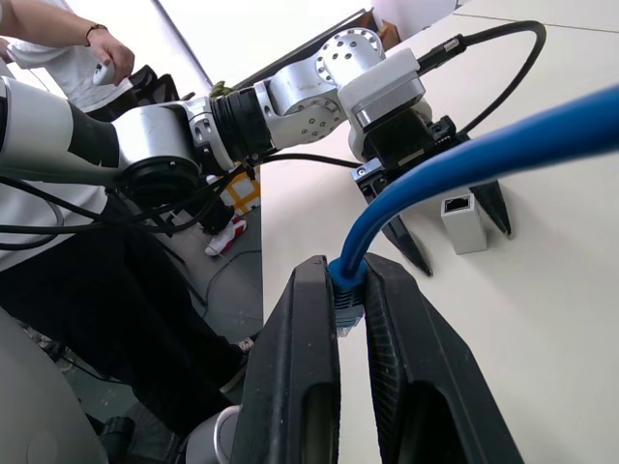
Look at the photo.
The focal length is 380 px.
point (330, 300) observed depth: 7 cm
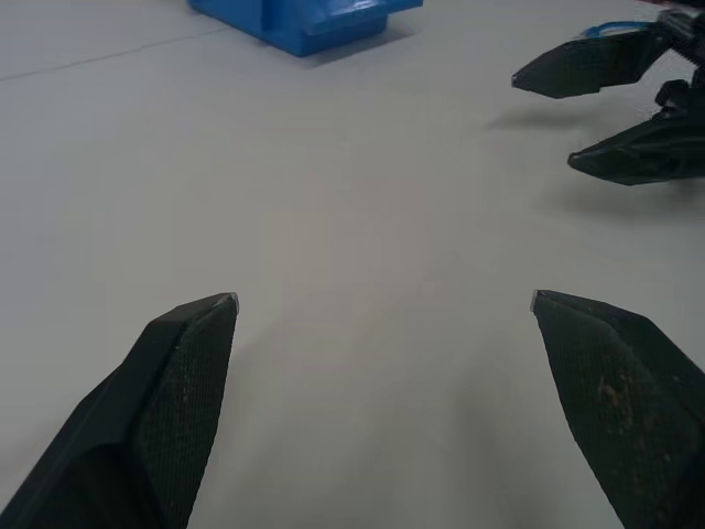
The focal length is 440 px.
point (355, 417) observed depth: 13 cm
